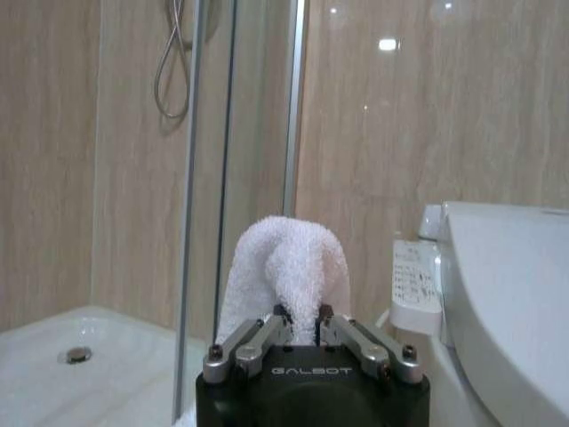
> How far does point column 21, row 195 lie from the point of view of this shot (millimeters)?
Maybe 878 millimeters.
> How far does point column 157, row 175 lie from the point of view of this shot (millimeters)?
Maybe 988 millimeters.
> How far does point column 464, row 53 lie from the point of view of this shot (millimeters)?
Maybe 746 millimeters.
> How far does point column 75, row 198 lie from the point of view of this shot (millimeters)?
Maybe 1003 millimeters.
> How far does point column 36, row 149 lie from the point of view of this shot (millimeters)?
Maybe 900 millimeters.
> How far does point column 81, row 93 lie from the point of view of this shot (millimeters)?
Maybe 995 millimeters.
